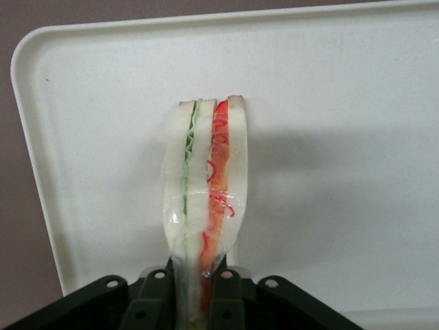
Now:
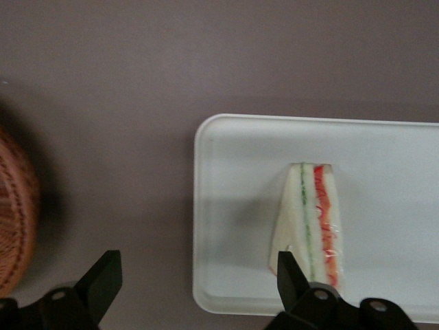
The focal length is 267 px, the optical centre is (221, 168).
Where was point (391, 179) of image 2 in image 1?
[346, 111]
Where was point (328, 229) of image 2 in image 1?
[220, 199]
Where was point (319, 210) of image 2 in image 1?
[211, 167]
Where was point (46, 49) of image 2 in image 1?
out of view
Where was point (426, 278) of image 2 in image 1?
[425, 264]
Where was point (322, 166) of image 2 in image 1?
[227, 100]
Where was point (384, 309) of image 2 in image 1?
on the gripper
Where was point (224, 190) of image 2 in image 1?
[87, 160]
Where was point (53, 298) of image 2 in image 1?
on the gripper
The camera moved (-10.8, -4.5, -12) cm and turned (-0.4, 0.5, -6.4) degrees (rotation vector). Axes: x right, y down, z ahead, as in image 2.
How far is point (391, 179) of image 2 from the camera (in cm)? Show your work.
In image 1: (346, 111)
Lens distortion: small
Corrected for the turn = (346, 111) rotated by (0.4, -0.5, 6.4) degrees = (349, 123)
Parallax in y = 123 - 179 = -56 px
Pixels from centre = 123 - 168 = -45 px
Depth = (focal length * move down - pixels from centre * move ahead) / parallax = (267 * (-4.5) - (-45) * (-12)) / (-56) = (-1201.5 - 540) / (-56) = -1741.5 / (-56) = 31.1 cm
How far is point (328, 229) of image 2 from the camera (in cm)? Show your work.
In image 1: (220, 199)
Lens distortion: small
Corrected for the turn = (220, 199) rotated by (0.4, -0.5, 6.4) degrees = (214, 197)
Parallax in x = 214 - 328 = -114 px
Pixels from centre = 214 - 221 = -7 px
Depth = (focal length * move right - pixels from centre * move ahead) / parallax = (267 * (-10.8) - (-7) * (-12)) / (-114) = (-2883.6 - 84) / (-114) = -2967.6 / (-114) = 26.0 cm
